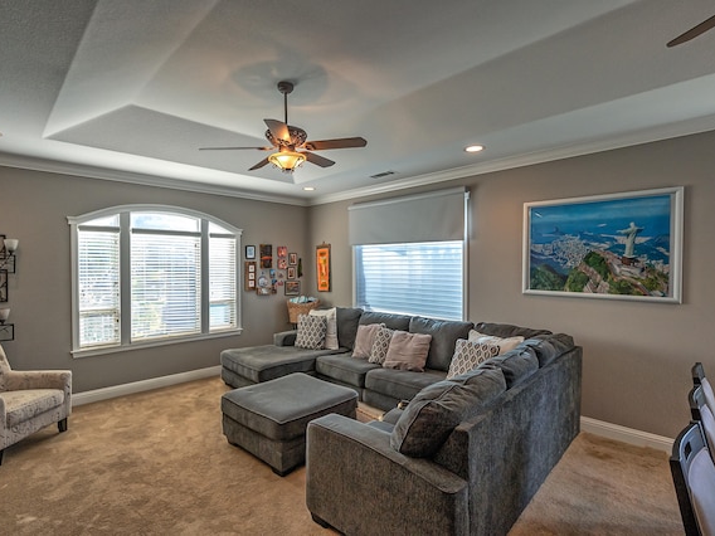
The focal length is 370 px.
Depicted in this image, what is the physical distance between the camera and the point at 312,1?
5.69 feet

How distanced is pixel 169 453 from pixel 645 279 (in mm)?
4186

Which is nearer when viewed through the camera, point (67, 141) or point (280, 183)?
point (67, 141)

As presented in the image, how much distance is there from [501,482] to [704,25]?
2.12 meters

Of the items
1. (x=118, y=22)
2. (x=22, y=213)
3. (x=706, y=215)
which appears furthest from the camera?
(x=22, y=213)

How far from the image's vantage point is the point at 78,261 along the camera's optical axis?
4064mm

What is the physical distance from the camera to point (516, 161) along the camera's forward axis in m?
3.82

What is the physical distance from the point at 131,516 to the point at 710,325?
4266 mm

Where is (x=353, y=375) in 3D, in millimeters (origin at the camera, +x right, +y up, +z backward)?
(-49, -1145, -3943)

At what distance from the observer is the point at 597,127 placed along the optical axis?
9.79ft

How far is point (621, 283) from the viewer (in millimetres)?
3241

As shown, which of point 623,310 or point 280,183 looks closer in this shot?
point 623,310

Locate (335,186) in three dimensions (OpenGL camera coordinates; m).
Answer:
(-0.32, 1.15, -5.25)

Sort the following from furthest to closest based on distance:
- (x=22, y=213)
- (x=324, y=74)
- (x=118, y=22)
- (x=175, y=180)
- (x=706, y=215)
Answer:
(x=175, y=180)
(x=22, y=213)
(x=706, y=215)
(x=324, y=74)
(x=118, y=22)

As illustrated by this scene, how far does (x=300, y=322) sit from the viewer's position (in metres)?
4.89

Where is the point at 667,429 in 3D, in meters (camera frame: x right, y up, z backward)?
(2.51, -1.31, -3.05)

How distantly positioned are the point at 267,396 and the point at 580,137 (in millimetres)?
3437

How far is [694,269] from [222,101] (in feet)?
12.6

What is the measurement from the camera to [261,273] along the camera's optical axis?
5647 millimetres

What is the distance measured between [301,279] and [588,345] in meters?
4.17

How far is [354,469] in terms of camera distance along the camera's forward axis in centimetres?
196

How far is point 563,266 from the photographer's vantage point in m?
3.55
